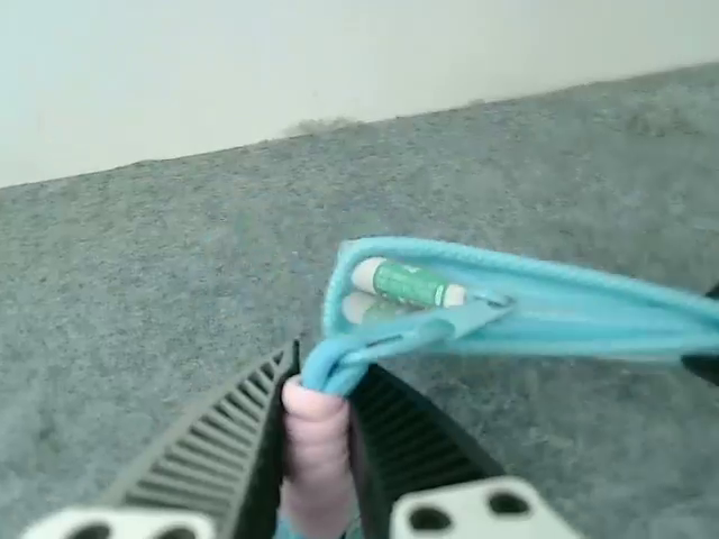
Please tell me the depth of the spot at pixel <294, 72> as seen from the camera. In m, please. 0.413 m.
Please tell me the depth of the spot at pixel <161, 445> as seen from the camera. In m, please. 0.086 m.
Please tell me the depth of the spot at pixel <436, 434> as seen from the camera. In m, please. 0.091 m.
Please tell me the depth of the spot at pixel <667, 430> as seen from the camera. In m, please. 0.253 m.
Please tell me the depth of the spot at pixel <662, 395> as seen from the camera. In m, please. 0.265 m.
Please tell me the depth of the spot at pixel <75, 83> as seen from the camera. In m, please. 0.389 m.
